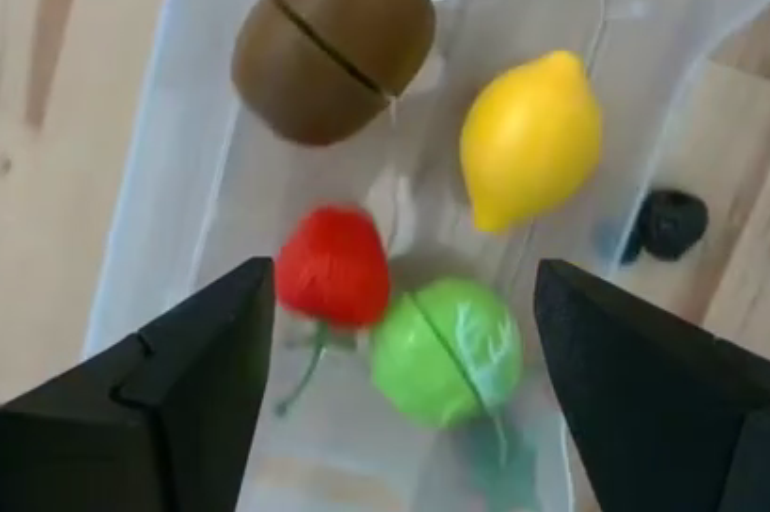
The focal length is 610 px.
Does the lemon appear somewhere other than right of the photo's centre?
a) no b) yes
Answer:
a) no
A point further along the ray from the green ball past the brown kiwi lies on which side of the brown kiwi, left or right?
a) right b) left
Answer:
b) left
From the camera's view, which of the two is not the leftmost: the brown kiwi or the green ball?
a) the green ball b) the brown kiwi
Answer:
a) the green ball
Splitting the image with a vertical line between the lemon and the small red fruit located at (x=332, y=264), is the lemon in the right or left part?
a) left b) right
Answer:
b) right
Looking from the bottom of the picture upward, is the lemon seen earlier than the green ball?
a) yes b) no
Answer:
b) no
